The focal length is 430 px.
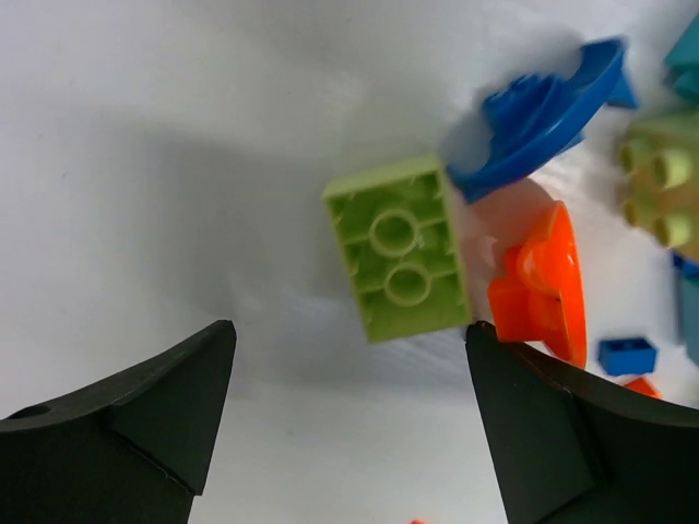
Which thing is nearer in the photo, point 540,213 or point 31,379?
point 540,213

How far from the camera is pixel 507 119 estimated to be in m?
0.111

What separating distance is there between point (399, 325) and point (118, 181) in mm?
100

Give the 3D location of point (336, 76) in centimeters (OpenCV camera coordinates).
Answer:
(-0.6, -5.4, 12.0)

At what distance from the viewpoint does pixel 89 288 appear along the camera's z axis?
154mm

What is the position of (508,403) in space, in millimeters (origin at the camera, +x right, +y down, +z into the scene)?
(39, 35, 111)

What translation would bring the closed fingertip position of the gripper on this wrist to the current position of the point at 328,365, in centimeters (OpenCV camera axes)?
(-0.8, 1.5, 1.2)

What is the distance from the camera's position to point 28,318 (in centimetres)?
16.1

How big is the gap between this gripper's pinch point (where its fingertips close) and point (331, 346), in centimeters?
1.3

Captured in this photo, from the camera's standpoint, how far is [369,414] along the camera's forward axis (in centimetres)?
16.9

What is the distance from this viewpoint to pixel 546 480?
89 mm

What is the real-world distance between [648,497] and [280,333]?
0.119m

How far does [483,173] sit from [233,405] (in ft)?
0.433

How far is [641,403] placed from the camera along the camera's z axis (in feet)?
0.251

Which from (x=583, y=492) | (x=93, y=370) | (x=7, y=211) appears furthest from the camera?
(x=93, y=370)

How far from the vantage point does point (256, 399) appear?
0.170 meters

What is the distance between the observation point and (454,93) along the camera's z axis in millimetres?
120

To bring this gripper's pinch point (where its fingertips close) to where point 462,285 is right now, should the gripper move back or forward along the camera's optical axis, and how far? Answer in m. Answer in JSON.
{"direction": "back", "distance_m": 0.027}

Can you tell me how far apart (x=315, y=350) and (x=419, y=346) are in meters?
0.038

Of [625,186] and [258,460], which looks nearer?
[625,186]

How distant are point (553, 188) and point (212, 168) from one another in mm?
104

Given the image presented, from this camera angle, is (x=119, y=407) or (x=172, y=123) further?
(x=172, y=123)

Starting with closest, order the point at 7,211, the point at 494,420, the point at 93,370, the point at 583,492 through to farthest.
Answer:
the point at 583,492
the point at 494,420
the point at 7,211
the point at 93,370

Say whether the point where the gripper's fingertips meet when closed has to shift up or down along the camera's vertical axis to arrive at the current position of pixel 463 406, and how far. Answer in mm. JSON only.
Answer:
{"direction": "down", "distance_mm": 32}

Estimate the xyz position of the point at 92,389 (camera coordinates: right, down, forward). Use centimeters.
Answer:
(-5.5, 2.5, 8.8)

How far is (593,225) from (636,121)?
0.102 feet

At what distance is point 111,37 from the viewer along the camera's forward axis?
0.393 ft
